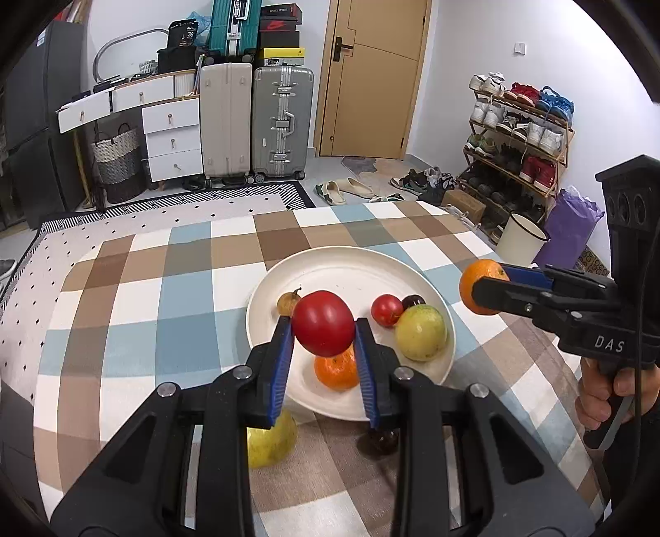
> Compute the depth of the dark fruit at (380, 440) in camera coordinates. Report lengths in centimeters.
Maybe 14.3 cm.
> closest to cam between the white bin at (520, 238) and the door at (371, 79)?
That's the white bin.
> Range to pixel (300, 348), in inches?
Depth: 8.6 in.
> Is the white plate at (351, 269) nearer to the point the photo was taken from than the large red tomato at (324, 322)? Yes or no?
No.
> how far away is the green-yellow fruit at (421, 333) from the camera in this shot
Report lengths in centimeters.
Roughly 19.3 cm.
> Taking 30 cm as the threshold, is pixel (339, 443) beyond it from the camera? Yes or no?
No.
